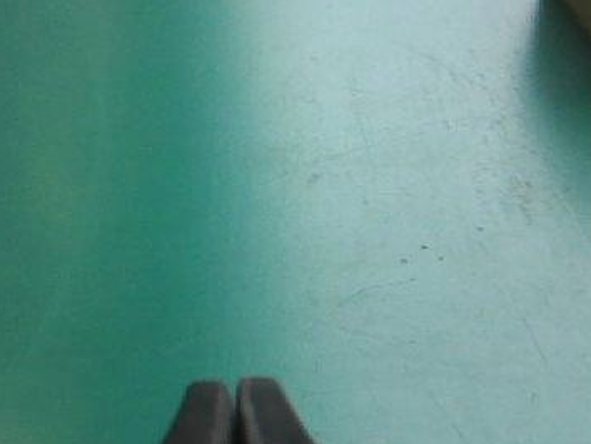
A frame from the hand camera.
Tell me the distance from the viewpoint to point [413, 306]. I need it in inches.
~14.3 in

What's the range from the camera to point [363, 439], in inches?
~12.3 in

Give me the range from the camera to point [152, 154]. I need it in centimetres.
~46.4 cm

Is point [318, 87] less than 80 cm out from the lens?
yes

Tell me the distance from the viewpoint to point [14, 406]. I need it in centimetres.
~33.1 cm

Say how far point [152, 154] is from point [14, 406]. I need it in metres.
~0.179 m

